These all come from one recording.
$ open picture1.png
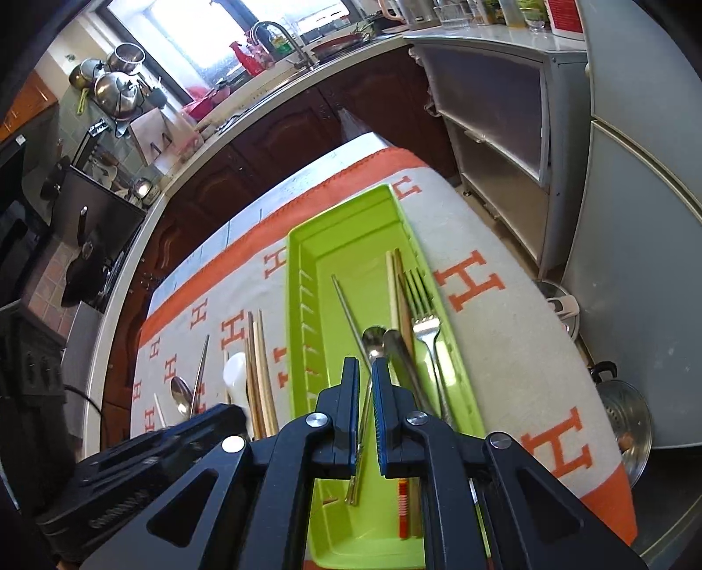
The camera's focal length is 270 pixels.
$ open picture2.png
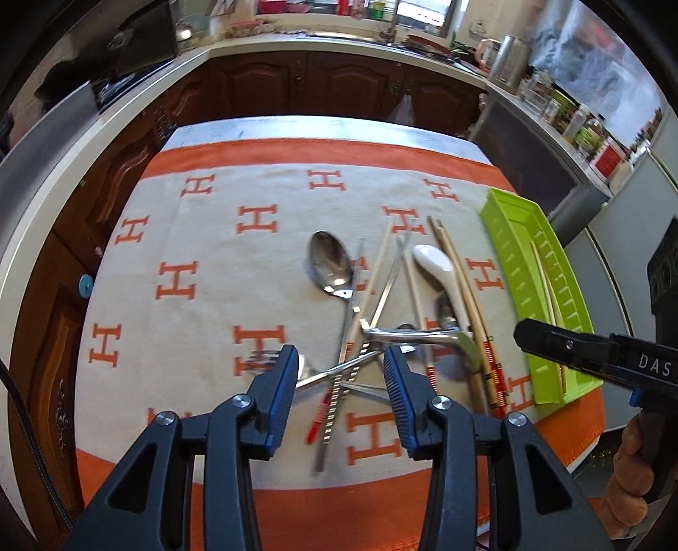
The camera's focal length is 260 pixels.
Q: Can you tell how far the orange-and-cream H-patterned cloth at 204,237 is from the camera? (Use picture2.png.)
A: about 26.3 centimetres
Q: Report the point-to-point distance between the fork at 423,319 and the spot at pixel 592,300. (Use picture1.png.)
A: about 61.1 centimetres
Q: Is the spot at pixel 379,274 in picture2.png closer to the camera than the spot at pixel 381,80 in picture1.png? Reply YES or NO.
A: YES
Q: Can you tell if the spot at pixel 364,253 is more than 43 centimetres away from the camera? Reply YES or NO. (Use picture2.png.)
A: NO
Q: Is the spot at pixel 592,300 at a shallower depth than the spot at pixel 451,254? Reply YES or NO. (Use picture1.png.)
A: NO
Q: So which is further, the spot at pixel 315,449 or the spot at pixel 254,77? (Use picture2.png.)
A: the spot at pixel 254,77
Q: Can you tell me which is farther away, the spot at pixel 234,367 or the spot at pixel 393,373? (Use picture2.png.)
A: the spot at pixel 234,367
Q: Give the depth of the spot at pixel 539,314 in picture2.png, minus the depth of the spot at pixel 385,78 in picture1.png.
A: -48.8 centimetres
